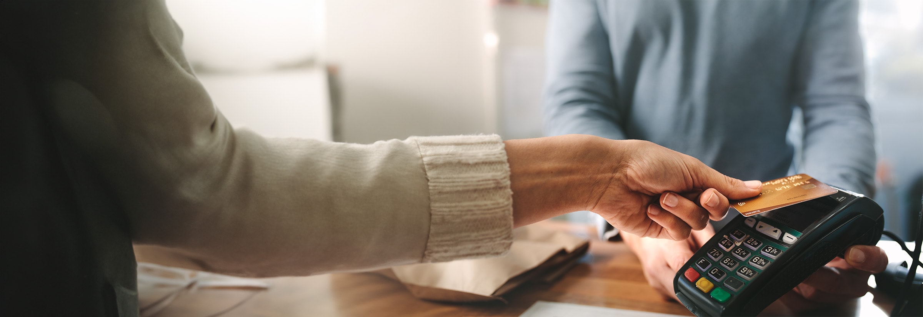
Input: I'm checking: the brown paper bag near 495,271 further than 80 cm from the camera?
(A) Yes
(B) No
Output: (B)
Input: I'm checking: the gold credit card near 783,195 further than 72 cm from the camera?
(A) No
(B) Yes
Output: (A)
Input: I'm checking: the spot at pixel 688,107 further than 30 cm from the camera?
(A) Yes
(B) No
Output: (A)
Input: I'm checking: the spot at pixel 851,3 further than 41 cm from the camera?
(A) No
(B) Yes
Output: (B)
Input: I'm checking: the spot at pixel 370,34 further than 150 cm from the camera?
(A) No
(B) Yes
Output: (A)
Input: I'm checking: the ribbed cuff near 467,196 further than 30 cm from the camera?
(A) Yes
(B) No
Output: (A)
